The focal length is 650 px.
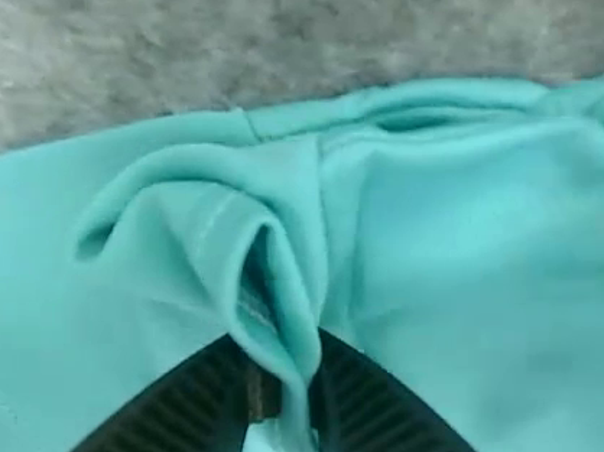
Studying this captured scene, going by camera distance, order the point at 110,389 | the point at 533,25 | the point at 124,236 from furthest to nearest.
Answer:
the point at 110,389 > the point at 124,236 > the point at 533,25

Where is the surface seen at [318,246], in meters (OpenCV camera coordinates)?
(0.003, 0.004, 0.118)

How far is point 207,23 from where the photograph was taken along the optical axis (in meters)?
0.108

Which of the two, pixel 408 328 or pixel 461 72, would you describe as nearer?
pixel 461 72

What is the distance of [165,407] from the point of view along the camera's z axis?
103 millimetres

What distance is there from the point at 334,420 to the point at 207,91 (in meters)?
0.059

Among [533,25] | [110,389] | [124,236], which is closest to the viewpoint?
[533,25]

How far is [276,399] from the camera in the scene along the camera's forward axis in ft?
0.397

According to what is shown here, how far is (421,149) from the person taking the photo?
0.108 meters

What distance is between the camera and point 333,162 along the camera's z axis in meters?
0.110

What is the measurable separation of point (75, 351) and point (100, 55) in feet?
0.211

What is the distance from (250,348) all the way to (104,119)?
48 mm

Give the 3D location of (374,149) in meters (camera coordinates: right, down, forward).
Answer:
(0.012, -0.013, 0.108)

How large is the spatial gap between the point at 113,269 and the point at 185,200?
24 mm

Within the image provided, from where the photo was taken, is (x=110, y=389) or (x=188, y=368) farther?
(x=110, y=389)

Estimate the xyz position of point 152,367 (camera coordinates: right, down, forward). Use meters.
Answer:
(-0.032, 0.031, 0.143)

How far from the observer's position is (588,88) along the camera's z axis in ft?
0.346

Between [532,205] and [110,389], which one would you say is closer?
[532,205]

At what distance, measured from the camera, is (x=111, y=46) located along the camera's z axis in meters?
0.111

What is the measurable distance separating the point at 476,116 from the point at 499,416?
0.235ft

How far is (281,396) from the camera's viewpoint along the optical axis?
0.400ft

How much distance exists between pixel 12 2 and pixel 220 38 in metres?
0.034

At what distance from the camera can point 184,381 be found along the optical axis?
0.360ft
